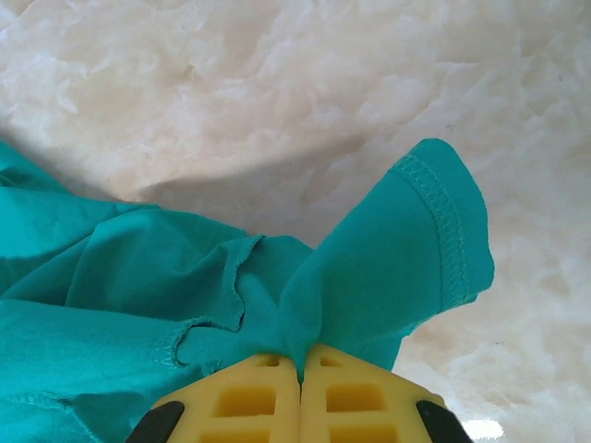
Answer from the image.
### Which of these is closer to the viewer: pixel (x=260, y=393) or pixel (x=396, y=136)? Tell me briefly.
Closer: pixel (x=260, y=393)

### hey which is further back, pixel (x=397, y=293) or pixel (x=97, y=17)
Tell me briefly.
The more distant is pixel (x=97, y=17).

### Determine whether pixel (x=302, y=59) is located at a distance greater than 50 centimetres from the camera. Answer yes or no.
No.

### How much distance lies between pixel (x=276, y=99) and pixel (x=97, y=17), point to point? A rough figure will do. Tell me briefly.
They're about 14 centimetres apart.

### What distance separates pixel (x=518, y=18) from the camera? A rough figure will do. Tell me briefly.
Estimated at 20 centimetres.

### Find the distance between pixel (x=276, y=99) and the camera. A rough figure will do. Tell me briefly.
22 centimetres.

